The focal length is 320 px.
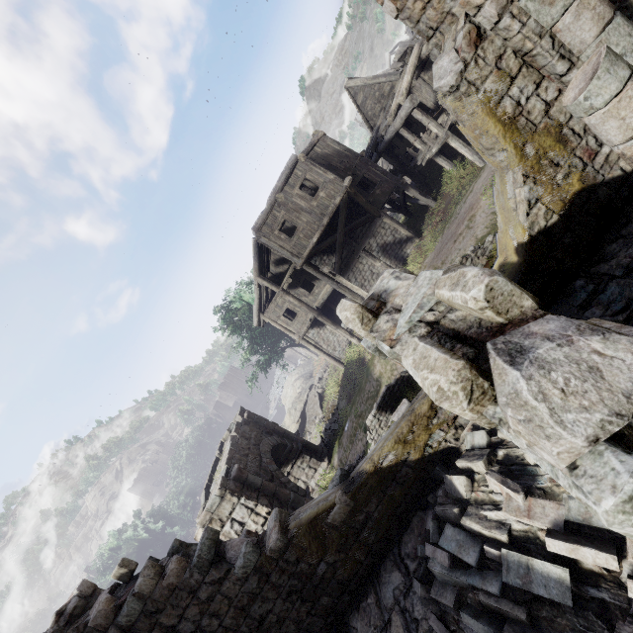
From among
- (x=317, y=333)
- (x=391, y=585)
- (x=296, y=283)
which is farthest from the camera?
(x=317, y=333)

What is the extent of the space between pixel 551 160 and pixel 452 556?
693 centimetres

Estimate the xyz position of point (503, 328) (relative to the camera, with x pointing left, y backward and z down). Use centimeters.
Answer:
(-102, -172, 7)

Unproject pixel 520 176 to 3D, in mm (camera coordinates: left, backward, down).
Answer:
(-3736, -5789, -2560)

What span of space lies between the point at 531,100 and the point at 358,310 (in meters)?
5.85

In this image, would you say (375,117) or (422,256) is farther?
(375,117)

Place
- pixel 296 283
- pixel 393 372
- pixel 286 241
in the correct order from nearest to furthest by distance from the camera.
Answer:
pixel 393 372, pixel 286 241, pixel 296 283

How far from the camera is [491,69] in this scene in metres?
5.37

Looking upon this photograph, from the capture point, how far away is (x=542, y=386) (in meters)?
1.22

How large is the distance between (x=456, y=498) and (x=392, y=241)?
15842 mm

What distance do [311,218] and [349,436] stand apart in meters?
11.5

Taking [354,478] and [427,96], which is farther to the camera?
[427,96]

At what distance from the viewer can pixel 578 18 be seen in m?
4.84

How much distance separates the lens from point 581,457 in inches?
48.0

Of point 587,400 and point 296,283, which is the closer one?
point 587,400

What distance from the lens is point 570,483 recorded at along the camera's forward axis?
122cm

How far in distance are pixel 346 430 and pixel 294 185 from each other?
13.1 m

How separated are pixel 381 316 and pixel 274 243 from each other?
1507 centimetres

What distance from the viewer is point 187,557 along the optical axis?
22.2 feet

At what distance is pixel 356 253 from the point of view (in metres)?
19.2

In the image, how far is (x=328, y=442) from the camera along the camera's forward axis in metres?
20.1

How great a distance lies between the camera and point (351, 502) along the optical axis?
21.2 feet

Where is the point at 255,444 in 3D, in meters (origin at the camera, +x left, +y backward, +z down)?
(2.94, -15.30, 6.19)
